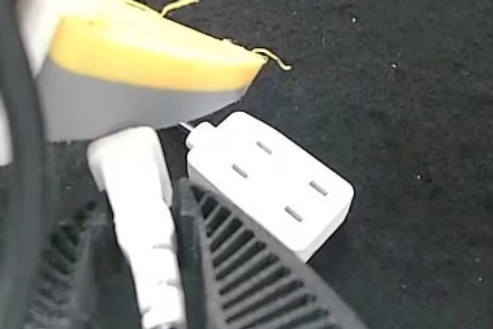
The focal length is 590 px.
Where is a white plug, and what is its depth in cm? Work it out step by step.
Pixel: (241, 159)
Endpoints: (195, 127), (335, 228)
Apparent size = sqrt((335 - 195)**2 + (228 - 127)**2) = 173 px
Physical size ~ 5.7 cm
Distance from the camera = focal length * physical size / apparent size = 590 * 5.7 / 173 = 19.4 cm
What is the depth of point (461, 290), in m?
0.18
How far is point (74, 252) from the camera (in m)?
0.11
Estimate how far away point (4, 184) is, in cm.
20.5
